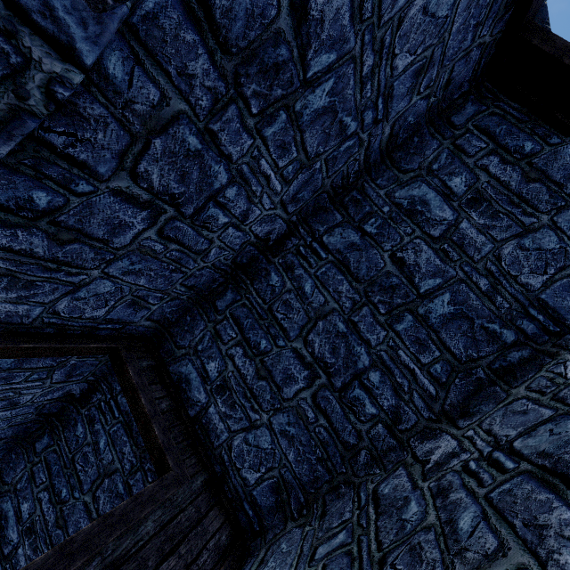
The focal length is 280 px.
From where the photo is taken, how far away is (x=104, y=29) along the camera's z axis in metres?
1.28

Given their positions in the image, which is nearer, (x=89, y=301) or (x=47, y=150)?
(x=47, y=150)

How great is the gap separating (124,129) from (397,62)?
8.13 feet

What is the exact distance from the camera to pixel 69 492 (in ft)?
13.6

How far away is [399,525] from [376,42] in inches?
145

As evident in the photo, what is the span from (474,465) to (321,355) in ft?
5.90

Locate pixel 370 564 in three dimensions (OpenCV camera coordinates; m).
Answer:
(0.55, 1.82, 1.85)

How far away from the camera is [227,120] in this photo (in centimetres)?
213

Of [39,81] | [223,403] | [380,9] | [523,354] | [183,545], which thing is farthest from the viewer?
[223,403]

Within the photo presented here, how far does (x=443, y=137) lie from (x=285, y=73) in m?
2.66

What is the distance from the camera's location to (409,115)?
3.46m

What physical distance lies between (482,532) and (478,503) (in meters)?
0.23

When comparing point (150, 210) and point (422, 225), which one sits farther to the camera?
point (422, 225)

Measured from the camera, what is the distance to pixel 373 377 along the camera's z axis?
3.35 metres

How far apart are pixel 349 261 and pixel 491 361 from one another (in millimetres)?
1892

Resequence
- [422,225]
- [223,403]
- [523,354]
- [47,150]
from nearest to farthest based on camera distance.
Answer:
[47,150] → [523,354] → [422,225] → [223,403]

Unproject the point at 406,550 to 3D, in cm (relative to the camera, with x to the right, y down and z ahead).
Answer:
(75, 164, 176)

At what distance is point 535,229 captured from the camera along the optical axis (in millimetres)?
3201

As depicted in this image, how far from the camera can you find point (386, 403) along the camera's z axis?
3258mm

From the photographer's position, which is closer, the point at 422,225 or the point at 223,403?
the point at 422,225

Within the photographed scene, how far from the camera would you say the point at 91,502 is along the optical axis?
13.2 ft

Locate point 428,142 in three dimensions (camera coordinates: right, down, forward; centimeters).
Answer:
(190, -188, 376)

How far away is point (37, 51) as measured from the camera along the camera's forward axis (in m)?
1.20
